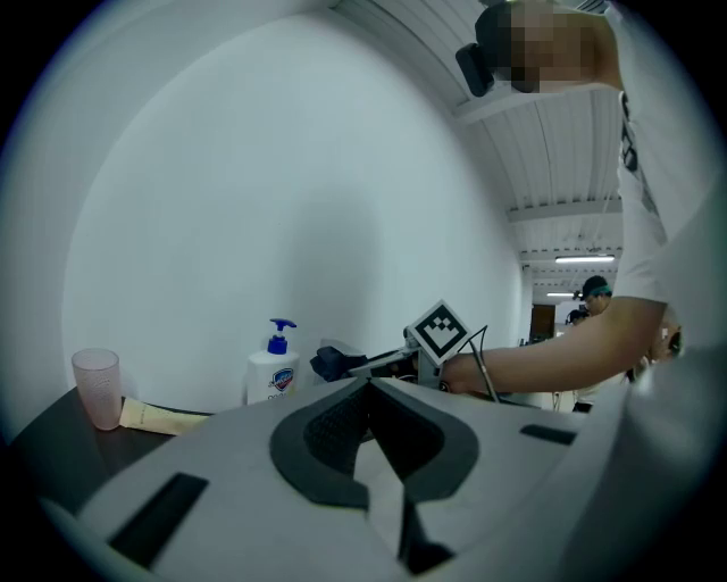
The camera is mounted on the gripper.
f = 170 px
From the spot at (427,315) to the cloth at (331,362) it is 6.5 inches.
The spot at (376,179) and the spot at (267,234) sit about 14.0 inches from each other.
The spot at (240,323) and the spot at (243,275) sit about 3.5 inches from each other.
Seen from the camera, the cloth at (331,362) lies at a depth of 10.3 inches.
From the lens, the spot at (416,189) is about 22.6 inches away.
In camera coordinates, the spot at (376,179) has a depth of 18.1 inches.
